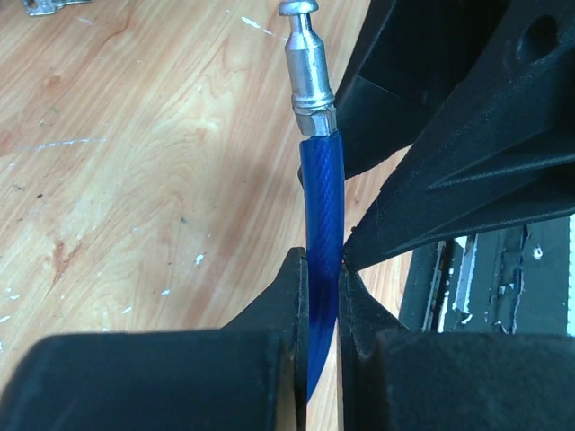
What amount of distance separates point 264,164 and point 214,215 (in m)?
0.051

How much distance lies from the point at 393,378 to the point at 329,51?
327mm

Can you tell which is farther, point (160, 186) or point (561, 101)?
point (160, 186)

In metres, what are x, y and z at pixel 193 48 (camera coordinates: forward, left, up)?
(0.288, 0.067, 0.120)

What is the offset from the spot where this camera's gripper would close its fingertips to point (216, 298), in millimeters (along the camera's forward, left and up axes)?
(88, 57, -29)

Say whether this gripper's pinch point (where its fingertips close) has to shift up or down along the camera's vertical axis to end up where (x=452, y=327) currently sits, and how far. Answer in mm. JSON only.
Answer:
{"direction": "down", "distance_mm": 61}

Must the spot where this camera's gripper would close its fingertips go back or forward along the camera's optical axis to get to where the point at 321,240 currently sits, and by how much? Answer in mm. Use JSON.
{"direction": "back", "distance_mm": 32}

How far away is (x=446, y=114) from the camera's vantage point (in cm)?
9.8

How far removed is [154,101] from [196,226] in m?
0.090

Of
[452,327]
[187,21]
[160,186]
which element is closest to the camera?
[160,186]

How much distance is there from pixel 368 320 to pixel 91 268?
186 millimetres

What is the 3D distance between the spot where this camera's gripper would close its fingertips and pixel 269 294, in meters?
0.048

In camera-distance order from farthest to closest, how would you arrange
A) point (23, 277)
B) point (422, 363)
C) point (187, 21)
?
point (187, 21) → point (23, 277) → point (422, 363)

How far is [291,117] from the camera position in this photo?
0.291m

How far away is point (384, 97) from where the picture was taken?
0.445ft

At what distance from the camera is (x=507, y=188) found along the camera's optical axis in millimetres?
119

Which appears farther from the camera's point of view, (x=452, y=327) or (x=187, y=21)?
(x=187, y=21)

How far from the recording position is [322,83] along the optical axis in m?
0.096

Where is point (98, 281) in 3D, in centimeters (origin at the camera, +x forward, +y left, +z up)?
(22.3, 10.2, -3.6)

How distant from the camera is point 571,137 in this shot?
0.103 metres

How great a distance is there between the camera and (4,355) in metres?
0.202

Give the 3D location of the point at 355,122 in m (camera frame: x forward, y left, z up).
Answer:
(0.139, -0.025, 0.034)

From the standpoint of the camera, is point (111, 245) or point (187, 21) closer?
point (111, 245)

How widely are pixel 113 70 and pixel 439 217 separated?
0.781 feet

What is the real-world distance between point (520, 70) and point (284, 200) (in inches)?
7.68

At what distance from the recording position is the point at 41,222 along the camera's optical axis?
22.6cm

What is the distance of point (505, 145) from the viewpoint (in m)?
0.106
